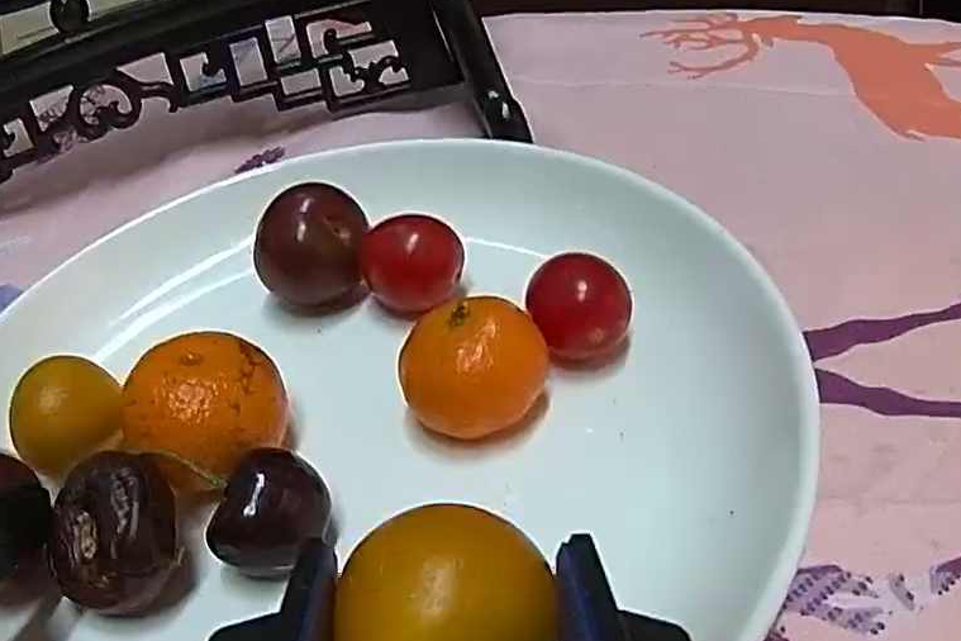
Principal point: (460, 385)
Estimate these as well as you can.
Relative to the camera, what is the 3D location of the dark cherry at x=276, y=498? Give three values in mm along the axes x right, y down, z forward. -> [-40, 31, 171]
